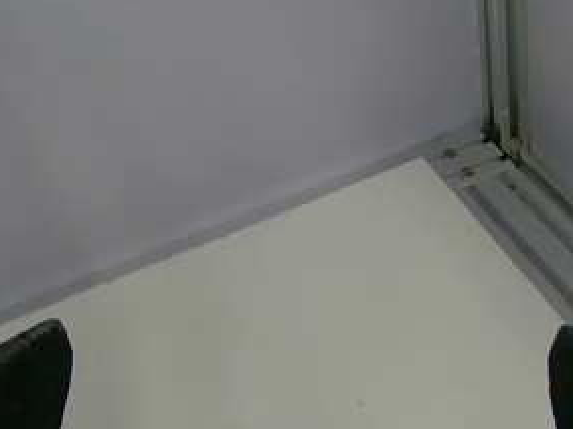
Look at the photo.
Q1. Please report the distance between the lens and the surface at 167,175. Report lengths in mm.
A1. About 619 millimeters.

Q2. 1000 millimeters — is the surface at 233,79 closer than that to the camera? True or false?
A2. True.

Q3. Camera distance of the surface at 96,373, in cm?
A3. About 55.0 centimeters.

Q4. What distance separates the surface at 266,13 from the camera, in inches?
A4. About 22.5 inches.

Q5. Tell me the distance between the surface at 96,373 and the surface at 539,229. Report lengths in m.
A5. About 0.338 meters.

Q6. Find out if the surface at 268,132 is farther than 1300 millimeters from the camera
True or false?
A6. False.

